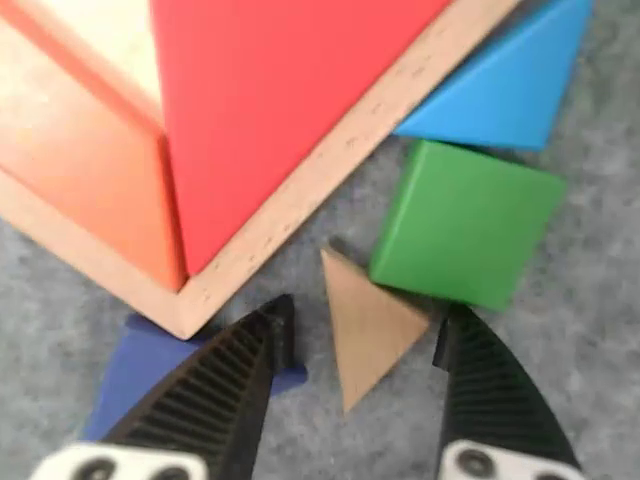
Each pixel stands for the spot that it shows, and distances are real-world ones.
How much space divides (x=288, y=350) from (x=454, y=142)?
6.7cm

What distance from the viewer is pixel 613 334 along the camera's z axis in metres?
0.136

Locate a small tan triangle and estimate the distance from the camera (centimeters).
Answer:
[370,330], 11.8 centimeters

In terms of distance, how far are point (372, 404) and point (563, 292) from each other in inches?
2.51

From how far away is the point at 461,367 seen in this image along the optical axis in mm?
98

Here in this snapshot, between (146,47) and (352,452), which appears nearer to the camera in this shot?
(146,47)

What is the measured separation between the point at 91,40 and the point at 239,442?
85 millimetres

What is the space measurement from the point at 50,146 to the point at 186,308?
0.150 feet

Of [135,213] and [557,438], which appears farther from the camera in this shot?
[135,213]

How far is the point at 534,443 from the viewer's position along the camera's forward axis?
0.258 ft

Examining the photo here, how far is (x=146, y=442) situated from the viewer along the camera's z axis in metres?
0.078

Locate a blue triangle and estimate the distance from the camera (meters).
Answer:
(505, 86), 0.098 meters

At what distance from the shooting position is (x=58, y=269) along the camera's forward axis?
0.112 metres

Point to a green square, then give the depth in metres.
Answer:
(465,221), 0.108 metres

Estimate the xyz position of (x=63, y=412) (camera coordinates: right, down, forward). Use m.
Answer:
(-0.070, 0.049, 0.126)

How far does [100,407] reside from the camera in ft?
0.393

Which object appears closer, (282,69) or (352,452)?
(282,69)

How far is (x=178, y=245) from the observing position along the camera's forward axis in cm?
10.6

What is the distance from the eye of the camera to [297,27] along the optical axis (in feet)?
0.296

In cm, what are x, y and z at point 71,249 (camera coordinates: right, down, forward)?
(-5.5, 0.3, 10.2)
